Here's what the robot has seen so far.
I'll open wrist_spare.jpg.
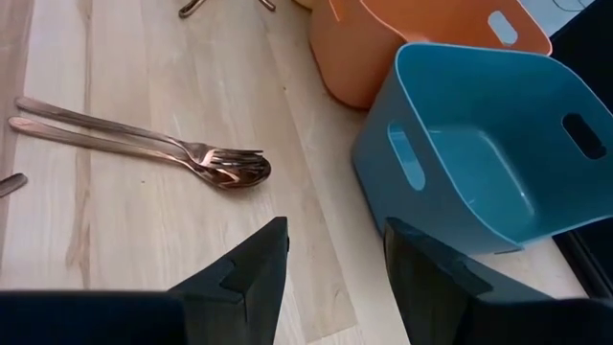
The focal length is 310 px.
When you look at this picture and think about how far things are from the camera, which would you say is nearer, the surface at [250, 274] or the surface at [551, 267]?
Going with the surface at [250, 274].
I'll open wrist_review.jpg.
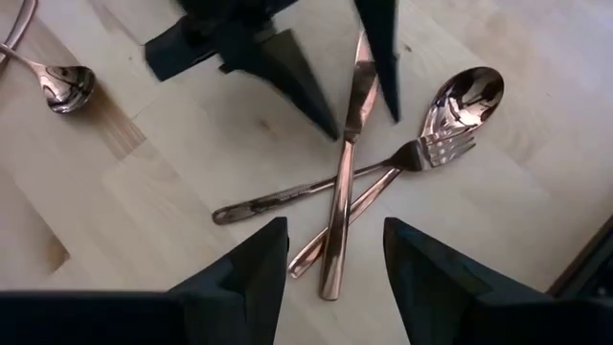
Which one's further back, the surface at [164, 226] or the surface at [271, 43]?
The surface at [164, 226].
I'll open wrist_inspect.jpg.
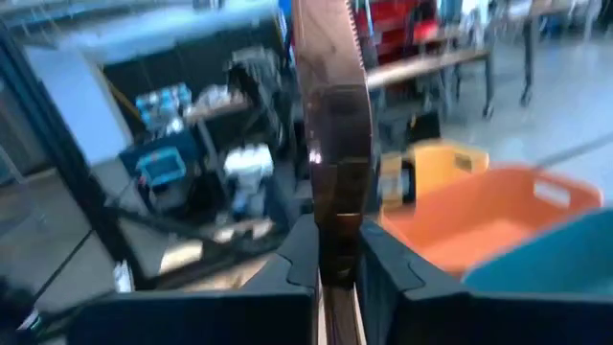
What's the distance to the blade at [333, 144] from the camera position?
The blade at [333, 144] sits about 79 millimetres away.
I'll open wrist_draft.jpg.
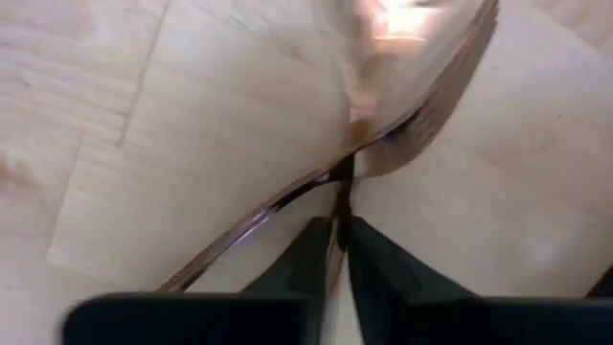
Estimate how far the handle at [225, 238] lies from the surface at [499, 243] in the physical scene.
Roughly 100 millimetres in a straight line.
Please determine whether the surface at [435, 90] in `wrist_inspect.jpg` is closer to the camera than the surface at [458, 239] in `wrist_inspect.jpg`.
No
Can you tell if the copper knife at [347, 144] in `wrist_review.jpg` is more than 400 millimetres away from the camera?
No
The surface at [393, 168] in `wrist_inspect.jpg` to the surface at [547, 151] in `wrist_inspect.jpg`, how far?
roughly 2715 millimetres
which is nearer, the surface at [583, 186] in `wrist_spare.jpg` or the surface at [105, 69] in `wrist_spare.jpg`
The surface at [105, 69] in `wrist_spare.jpg`, it seems.
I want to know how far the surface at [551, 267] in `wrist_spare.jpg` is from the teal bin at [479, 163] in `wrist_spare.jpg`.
Best guess: 144 millimetres.
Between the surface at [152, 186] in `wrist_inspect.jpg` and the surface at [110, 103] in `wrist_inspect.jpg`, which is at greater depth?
The surface at [110, 103] in `wrist_inspect.jpg`, I'd say.
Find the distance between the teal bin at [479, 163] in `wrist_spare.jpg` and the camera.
Roughly 400 millimetres.
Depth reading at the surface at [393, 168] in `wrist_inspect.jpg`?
Estimated at 296 millimetres.
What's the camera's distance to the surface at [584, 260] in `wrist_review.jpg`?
Somewhere near 213 millimetres.
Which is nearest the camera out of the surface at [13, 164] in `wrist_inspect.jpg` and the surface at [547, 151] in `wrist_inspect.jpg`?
That would be the surface at [547, 151] in `wrist_inspect.jpg`.
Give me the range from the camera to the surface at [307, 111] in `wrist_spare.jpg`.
348 millimetres from the camera.
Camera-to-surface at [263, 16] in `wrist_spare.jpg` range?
404 millimetres.
